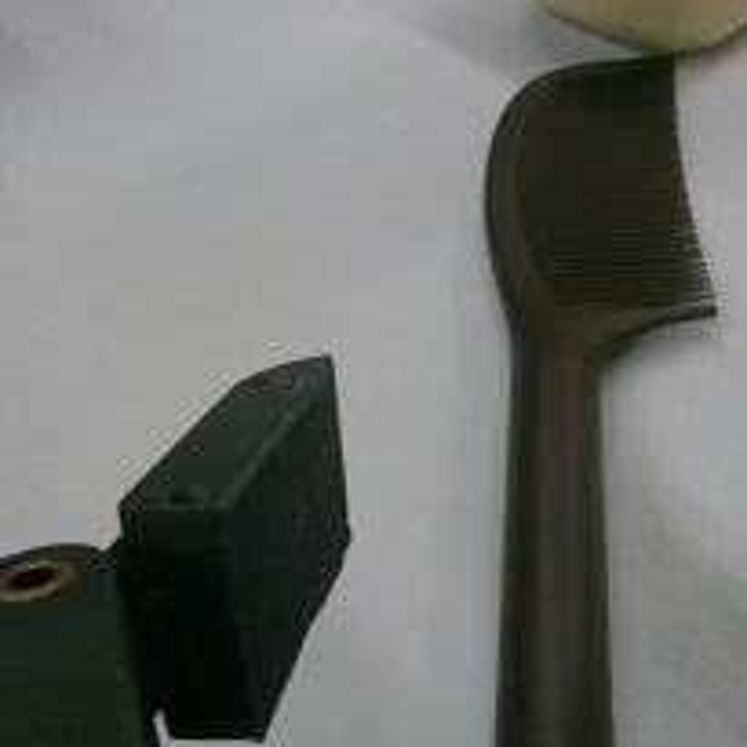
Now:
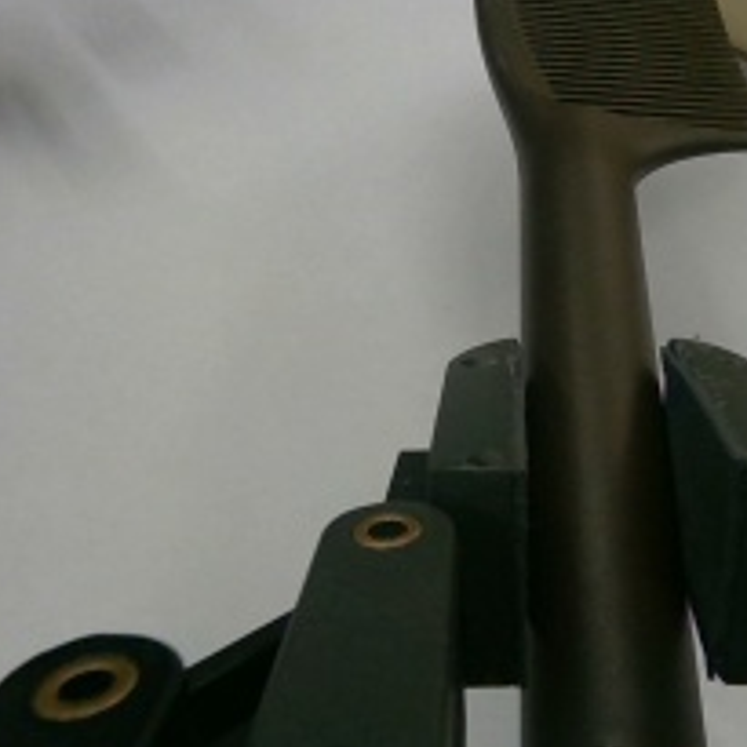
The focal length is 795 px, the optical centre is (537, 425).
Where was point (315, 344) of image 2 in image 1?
[153, 356]
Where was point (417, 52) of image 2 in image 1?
[271, 52]
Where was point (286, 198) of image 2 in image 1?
[133, 209]
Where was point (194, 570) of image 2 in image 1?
hidden
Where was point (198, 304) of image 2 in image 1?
[39, 324]
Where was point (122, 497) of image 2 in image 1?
out of view
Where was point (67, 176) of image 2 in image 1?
out of view
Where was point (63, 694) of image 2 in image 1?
on the gripper
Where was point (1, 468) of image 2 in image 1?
out of view
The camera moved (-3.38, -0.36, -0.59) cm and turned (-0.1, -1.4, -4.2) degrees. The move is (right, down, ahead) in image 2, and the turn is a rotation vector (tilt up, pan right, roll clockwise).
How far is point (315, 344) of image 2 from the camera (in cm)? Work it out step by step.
Same point in image 1: (153, 356)
Lens distortion: small
Corrected for the turn = (153, 356) rotated by (0.1, 1.4, 4.2) degrees = (183, 328)
Shift in x = 183 - 315 = -132 px
Pixels from centre = 183 - 537 = -354 px
Depth = (focal length × move right - pixels from centre × move ahead) / shift = (795 × (-3.38) - (-354) × (-0.59)) / (-132) = (-2687.1 - 208.86) / (-132) = -2895.96 / (-132) = 21.9 cm
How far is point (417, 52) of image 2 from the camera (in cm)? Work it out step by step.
Same point in image 1: (271, 52)
Lens distortion: small
Corrected for the turn = (271, 52) rotated by (0.1, 1.4, 4.2) degrees = (320, 35)
Shift in x = 320 - 417 = -97 px
Pixels from centre = 320 - 537 = -217 px
Depth = (focal length × move right - pixels from centre × move ahead) / shift = (795 × (-3.38) - (-217) × (-0.59)) / (-97) = (-2687.1 - 128.03) / (-97) = -2815.13 / (-97) = 29.0 cm
